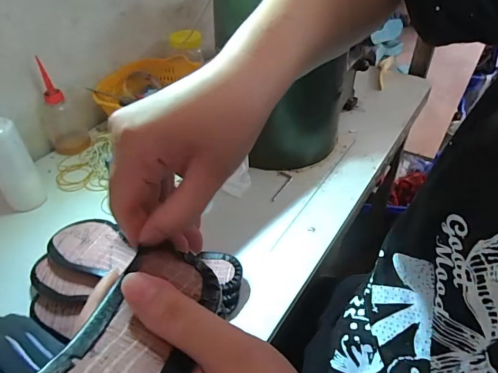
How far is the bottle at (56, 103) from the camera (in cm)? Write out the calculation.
Opposite edges: (35, 57), (82, 151)
True span ≈ 18.7 cm
Apparent span = √((82 - 35)² + (151 - 57)²) = 105 px
Focal length ≈ 370 px
Depth = focal length · true span / apparent span = 370 · 18.7 / 105 = 65.9 cm
